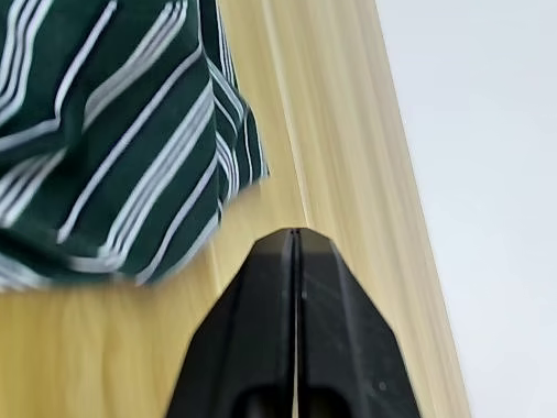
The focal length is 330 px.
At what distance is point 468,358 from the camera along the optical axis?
0.59 meters

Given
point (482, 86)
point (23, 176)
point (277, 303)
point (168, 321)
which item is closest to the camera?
point (277, 303)

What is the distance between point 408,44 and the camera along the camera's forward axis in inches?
24.24

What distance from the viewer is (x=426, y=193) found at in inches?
24.15

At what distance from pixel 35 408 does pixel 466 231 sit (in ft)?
2.03

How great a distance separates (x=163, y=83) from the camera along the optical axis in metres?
0.16

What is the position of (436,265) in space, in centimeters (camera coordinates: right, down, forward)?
(28.3, 10.2, 61.2)

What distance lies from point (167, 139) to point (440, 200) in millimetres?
555

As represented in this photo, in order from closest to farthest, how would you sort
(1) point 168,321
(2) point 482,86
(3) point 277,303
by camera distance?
(3) point 277,303
(1) point 168,321
(2) point 482,86

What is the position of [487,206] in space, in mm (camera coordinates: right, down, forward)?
(343, -4, 567)

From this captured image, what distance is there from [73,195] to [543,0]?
2.291 feet

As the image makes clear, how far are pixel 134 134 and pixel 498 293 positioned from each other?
618 mm

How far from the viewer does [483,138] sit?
0.56m

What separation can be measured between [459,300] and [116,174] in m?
0.62

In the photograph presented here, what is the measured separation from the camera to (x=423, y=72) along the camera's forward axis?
0.60 m

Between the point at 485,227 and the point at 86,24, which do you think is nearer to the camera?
the point at 86,24

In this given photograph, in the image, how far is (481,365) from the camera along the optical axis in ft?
1.91

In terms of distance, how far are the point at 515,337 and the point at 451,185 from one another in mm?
265

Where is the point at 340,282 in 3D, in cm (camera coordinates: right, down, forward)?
(1.3, 1.5, 6.8)

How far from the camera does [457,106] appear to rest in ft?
1.91

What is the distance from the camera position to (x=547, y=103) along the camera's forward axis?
1.721ft

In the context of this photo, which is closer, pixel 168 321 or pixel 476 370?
pixel 168 321

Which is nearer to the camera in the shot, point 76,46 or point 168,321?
point 76,46
